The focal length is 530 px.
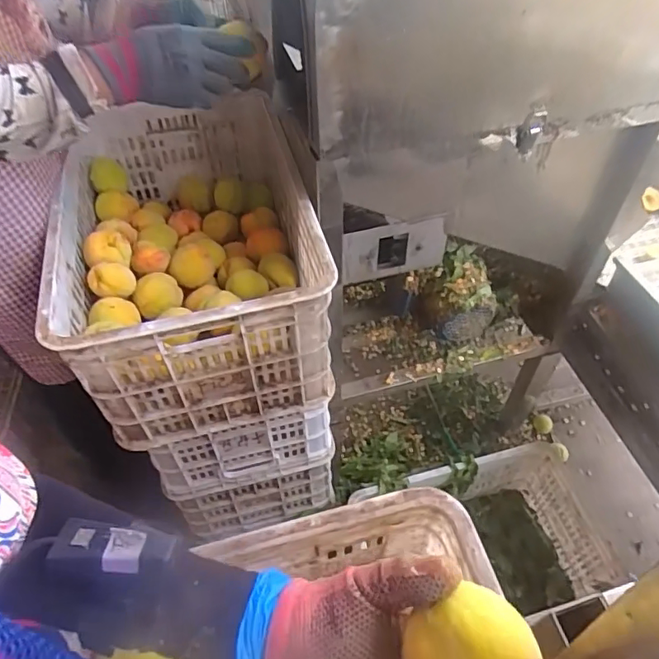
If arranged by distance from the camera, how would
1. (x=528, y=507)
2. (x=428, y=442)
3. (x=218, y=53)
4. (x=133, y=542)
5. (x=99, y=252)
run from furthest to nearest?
(x=428, y=442) → (x=528, y=507) → (x=99, y=252) → (x=218, y=53) → (x=133, y=542)

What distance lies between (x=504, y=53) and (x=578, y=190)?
11.02 inches

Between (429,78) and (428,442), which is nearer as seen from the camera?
(429,78)

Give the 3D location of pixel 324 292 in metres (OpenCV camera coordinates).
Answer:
(-0.006, -0.045, 0.646)

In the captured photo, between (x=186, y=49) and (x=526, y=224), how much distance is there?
1.971ft

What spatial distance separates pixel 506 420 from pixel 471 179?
93.5cm

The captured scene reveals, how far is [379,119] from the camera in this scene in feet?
2.98

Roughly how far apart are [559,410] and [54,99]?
1.55m

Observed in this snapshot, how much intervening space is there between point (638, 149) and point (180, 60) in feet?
2.42

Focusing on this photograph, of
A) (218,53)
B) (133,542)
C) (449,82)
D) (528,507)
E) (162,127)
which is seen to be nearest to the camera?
(133,542)

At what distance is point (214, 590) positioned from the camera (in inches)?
12.99

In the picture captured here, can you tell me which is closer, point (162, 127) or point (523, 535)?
point (162, 127)

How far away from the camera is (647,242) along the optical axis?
1374 mm

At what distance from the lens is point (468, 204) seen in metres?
0.87

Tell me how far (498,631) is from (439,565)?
0.04m

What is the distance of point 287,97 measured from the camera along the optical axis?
895 mm

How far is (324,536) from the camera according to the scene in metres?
0.46

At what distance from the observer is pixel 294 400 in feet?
2.70

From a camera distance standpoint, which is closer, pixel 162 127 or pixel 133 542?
pixel 133 542

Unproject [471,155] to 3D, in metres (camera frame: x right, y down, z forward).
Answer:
(0.211, -0.259, 0.789)

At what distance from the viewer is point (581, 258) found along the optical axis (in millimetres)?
1096

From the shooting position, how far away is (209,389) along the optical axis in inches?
29.22

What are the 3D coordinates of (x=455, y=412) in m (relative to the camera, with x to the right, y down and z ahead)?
(0.386, 0.254, 1.625)
